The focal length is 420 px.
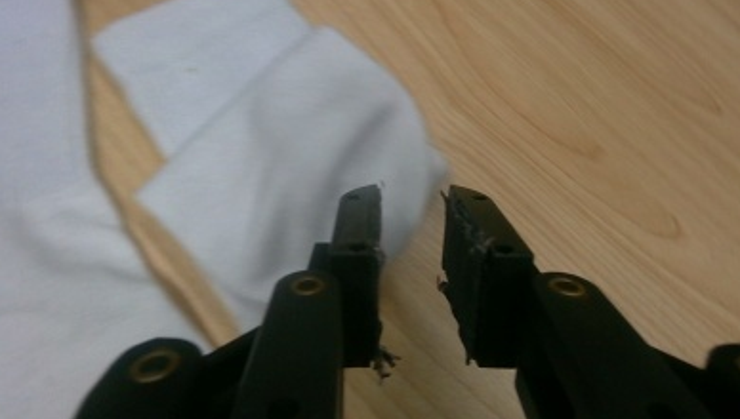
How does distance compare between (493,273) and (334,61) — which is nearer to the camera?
(493,273)

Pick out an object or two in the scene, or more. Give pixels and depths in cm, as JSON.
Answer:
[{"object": "folded sock", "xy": [283, 166], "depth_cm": 13.1}]

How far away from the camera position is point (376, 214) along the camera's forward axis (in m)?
0.092

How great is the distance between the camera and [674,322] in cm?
14.8

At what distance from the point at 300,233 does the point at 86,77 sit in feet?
0.327

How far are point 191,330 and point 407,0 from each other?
6.02 inches

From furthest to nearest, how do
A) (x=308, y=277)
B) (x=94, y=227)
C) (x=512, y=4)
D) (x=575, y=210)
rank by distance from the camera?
(x=512, y=4)
(x=575, y=210)
(x=94, y=227)
(x=308, y=277)

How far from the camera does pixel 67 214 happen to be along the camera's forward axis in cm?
12.9

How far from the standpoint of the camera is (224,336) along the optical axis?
0.126m

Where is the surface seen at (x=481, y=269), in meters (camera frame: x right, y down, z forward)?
(0.021, 0.011, 0.077)

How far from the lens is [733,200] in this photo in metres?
0.168

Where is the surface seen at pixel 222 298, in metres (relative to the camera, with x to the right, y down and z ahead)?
(-0.046, 0.028, 0.130)

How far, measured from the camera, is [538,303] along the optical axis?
68 mm

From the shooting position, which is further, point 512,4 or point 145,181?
point 512,4

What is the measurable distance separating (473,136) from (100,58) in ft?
0.466

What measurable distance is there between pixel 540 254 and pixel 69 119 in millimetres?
170

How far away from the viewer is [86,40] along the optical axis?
0.151 metres

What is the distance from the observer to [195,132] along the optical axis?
0.481ft
